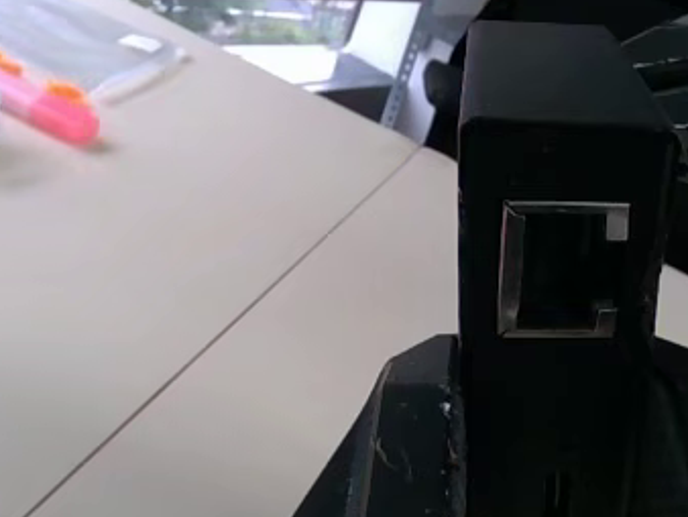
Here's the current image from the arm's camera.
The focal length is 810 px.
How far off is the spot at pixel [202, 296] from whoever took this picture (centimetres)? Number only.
42.5
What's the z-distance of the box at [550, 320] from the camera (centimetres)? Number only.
8.3
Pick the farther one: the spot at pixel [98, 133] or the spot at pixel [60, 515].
spot at pixel [98, 133]
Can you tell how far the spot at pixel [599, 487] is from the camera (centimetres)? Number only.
8.6
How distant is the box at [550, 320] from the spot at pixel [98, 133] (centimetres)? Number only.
49.8
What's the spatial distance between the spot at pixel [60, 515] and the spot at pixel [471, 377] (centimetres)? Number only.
23.7
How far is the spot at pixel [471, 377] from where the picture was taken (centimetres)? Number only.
8.6
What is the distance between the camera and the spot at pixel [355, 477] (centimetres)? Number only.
7.0
